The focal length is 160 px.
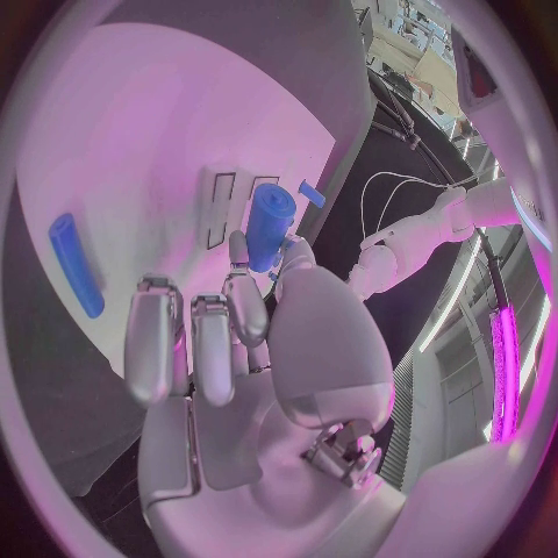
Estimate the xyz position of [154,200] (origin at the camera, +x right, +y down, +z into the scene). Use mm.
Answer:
(-73, -38, 75)

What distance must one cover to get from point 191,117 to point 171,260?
3.41 inches

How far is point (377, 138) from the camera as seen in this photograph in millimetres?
494

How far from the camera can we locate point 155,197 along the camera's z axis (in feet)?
0.244

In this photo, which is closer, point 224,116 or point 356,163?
point 224,116

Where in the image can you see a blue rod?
[74, 263]

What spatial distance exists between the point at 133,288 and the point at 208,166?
9.1 cm

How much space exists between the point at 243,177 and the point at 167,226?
0.212 ft

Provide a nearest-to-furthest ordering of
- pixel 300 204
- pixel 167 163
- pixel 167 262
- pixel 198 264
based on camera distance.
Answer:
1. pixel 167 163
2. pixel 167 262
3. pixel 198 264
4. pixel 300 204

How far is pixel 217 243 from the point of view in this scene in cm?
13.8

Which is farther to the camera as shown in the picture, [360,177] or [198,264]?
[360,177]

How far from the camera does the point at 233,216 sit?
0.433 ft

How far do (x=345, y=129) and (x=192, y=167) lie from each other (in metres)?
0.353

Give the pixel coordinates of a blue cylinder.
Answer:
(269, 224)

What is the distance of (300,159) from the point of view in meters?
0.193

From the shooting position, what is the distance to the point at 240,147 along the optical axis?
0.107 m

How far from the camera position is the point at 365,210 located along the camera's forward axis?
64.5 cm

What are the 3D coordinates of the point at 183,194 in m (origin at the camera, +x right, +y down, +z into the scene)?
(-0.061, -0.046, 0.091)

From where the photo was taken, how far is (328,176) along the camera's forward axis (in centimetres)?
35.1
